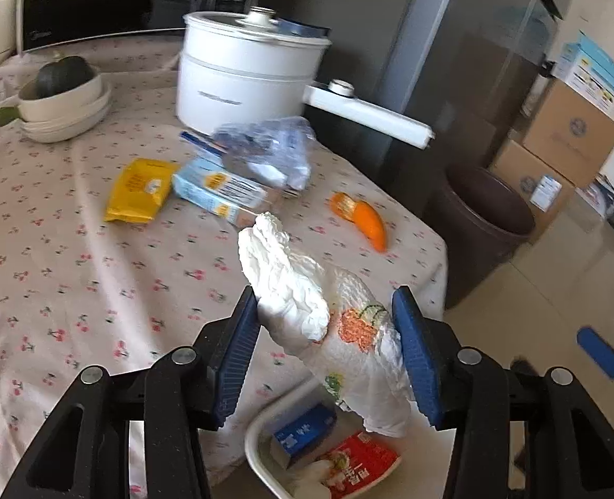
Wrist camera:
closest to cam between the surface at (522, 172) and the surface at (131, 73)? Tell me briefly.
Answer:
The surface at (131, 73) is closer to the camera.
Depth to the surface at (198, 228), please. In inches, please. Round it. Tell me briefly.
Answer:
Approximately 13 inches.
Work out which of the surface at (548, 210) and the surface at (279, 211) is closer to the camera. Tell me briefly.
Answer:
Pretty sure it's the surface at (279, 211).
